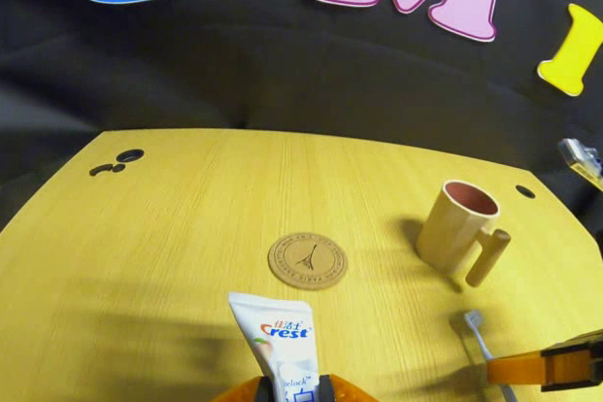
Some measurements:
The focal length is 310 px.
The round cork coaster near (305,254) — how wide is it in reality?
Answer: 92 mm
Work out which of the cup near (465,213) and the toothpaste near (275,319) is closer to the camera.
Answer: the toothpaste
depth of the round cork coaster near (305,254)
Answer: 364 mm
